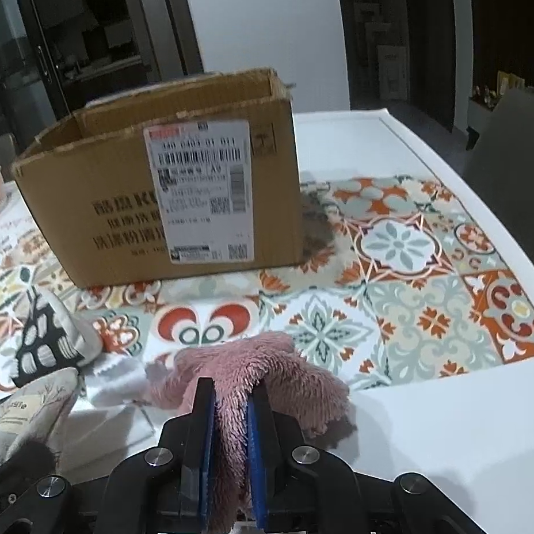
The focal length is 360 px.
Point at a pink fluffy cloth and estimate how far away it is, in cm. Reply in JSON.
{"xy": [304, 391], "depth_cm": 13.9}
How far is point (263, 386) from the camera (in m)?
0.12
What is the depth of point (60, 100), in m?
1.42
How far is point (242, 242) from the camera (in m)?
0.30
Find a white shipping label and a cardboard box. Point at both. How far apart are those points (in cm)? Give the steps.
White shipping label: pixel (199, 163), depth ~ 24.4 cm
Cardboard box: pixel (109, 186), depth ~ 25.9 cm
Offset across the image ~ 7.3 cm
Depth offset = 25.9 - 24.4 = 1.5 cm
Total distance = sqrt(offset across the image**2 + depth offset**2) = sqrt(7.3**2 + 1.5**2) = 7.5 cm
